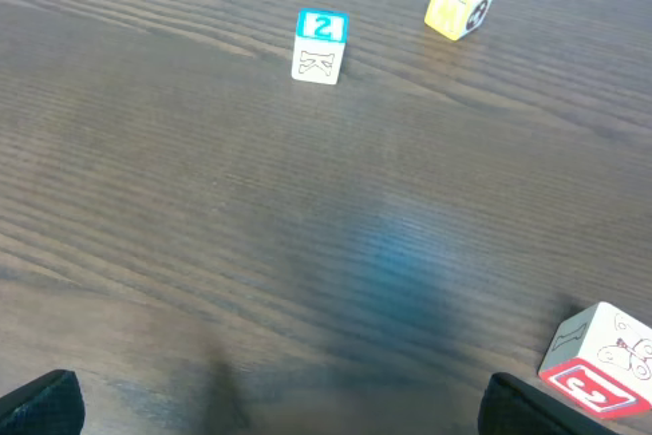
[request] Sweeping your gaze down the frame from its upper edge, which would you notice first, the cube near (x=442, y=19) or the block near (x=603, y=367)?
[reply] The cube
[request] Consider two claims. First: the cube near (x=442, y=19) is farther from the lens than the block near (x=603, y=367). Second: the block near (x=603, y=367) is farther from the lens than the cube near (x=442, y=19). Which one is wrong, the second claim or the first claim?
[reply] The second claim
